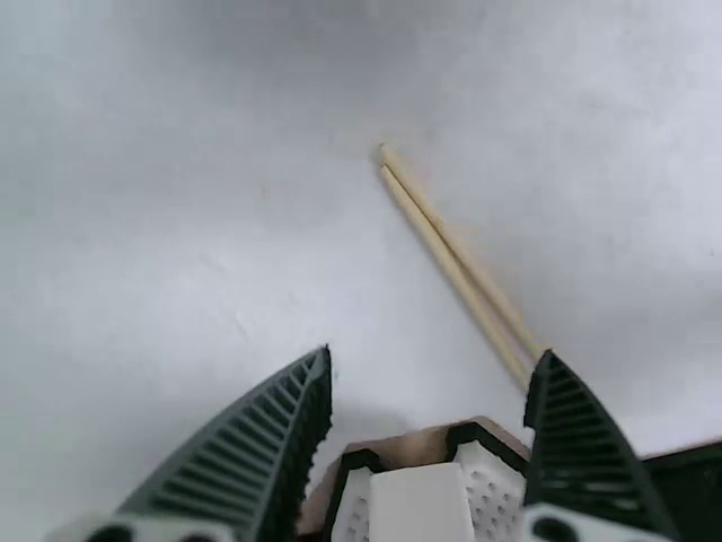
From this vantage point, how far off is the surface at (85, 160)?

7.6 inches.

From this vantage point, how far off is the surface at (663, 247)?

8.1 inches.

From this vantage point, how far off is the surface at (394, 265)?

8.2 inches.

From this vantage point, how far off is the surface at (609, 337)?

8.7 inches.

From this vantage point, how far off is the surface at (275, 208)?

7.8 inches.

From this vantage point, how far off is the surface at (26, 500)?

10.3 inches.

